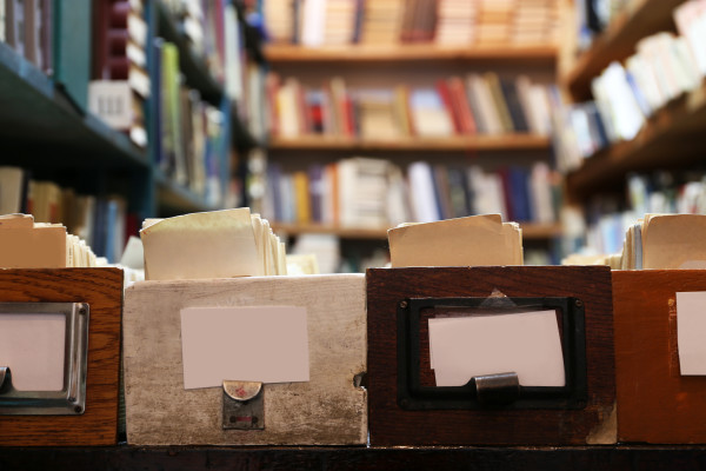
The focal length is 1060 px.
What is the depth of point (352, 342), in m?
0.655
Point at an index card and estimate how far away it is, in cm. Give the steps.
Location: (498, 347)
Edges: (430, 347), (560, 349)
Apparent size = sqrt((560 - 430)**2 + (349 - 347)**2) = 130 px
Physical size ~ 8.1 cm
Distance = focal length * physical size / apparent size = 1060 * 8.1 / 130 = 66.0 cm
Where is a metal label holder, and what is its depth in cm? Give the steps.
Location: (503, 382)
Edges: (399, 363), (585, 360)
Apparent size = sqrt((585 - 399)**2 + (363 - 360)**2) = 186 px
Physical size ~ 11.5 cm
Distance = focal length * physical size / apparent size = 1060 * 11.5 / 186 = 65.5 cm
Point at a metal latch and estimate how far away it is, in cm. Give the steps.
Location: (497, 389)
Edges: (475, 389), (519, 387)
Apparent size = sqrt((519 - 475)**2 + (389 - 387)**2) = 44 px
Physical size ~ 2.7 cm
Distance = focal length * physical size / apparent size = 1060 * 2.7 / 44 = 65.0 cm
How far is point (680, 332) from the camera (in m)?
0.653
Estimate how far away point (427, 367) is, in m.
0.655
